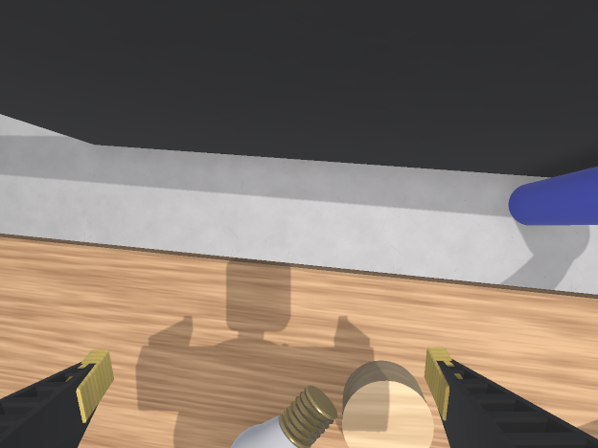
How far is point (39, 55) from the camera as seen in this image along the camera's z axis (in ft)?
1.338

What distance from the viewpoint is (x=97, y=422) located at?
11.26 inches

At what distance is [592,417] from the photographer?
24.7 centimetres

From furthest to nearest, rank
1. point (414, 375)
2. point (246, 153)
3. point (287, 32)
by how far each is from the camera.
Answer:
point (246, 153), point (287, 32), point (414, 375)

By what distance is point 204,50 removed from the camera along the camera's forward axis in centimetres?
35.9

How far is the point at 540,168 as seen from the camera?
2.500 ft

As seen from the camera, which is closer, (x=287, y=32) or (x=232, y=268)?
(x=232, y=268)

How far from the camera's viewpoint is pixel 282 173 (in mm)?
928

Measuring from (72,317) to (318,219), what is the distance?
666mm

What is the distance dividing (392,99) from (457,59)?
4.57 inches

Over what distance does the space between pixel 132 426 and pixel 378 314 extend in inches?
7.40

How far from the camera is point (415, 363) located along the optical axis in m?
0.260

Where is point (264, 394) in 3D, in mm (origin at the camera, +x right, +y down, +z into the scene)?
(-23, 115, 272)

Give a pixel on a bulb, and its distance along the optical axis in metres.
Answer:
(289, 428), 0.236 metres

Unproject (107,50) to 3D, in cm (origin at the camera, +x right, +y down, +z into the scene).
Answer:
(-17.8, -16.2, 37.9)

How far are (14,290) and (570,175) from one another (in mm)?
752

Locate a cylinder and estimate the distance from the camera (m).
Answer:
(385, 412), 0.228 m

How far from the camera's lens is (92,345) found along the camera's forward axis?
0.287 metres
